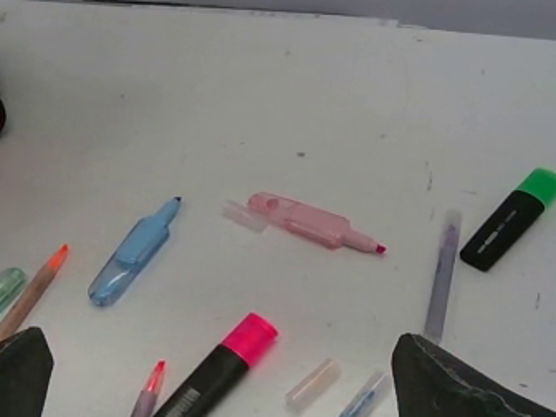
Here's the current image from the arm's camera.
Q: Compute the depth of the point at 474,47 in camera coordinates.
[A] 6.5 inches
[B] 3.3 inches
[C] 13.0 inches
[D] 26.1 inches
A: D
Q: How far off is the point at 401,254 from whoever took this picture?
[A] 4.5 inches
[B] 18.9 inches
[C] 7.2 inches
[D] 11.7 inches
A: B
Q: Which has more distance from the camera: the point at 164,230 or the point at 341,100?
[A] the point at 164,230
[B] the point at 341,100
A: B
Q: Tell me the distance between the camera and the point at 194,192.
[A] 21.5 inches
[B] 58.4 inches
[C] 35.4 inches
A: A
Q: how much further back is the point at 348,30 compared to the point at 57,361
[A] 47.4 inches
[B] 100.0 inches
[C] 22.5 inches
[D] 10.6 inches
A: D
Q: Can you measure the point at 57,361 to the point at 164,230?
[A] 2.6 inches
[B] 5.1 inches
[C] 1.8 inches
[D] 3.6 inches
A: B
